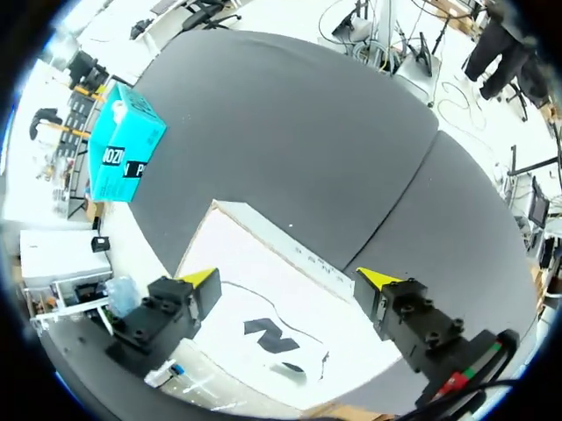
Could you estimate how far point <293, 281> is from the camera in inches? 12.5 in
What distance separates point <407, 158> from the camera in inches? 10.8 in
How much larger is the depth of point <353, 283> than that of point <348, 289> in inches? 1.5 in
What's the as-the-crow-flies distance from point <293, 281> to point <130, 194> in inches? 22.2 in
